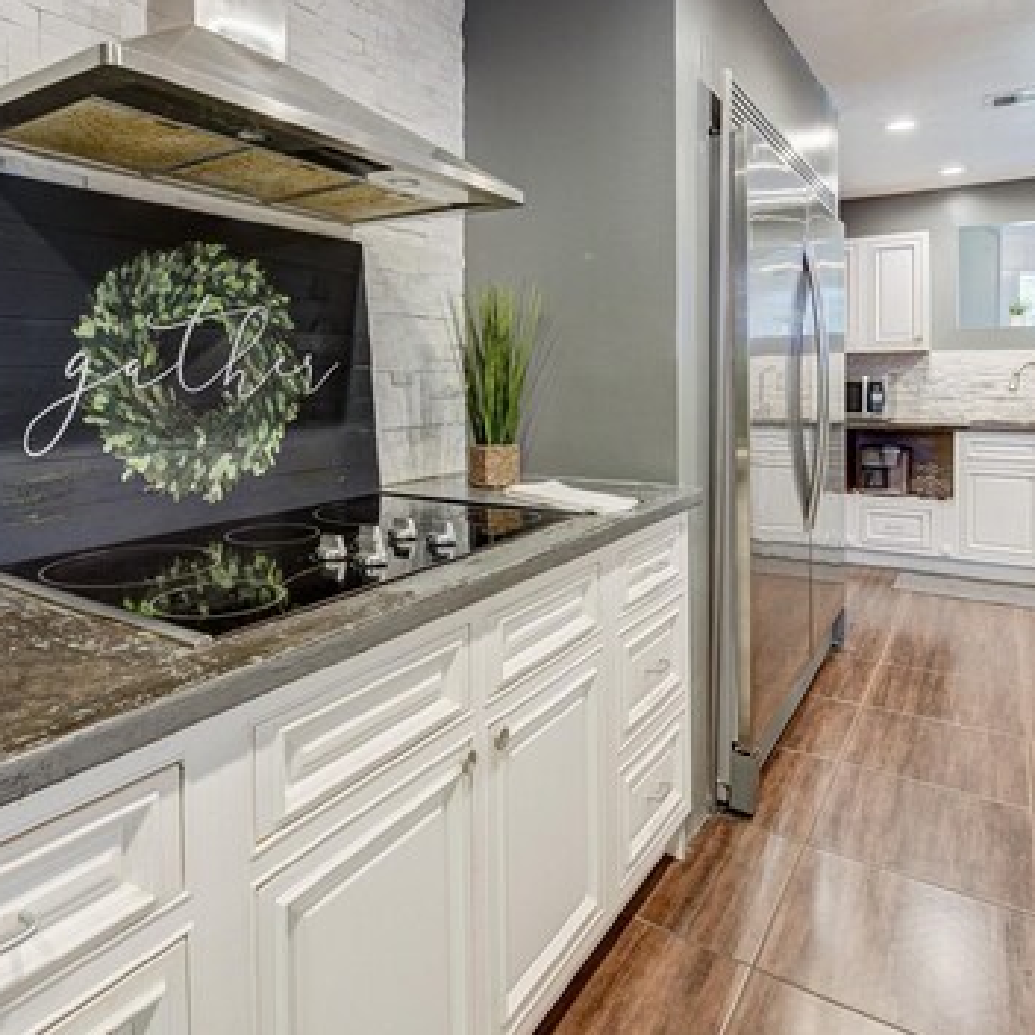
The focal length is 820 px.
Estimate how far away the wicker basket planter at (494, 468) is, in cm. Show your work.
Edge pixels: (467, 466), (521, 466)
Real size ≈ 14.2 cm
Size in the image = 521 − 467 = 54 px
Depth = focal length × real size ÷ size in the image = 820 × 14.2 ÷ 54 = 215.6 cm
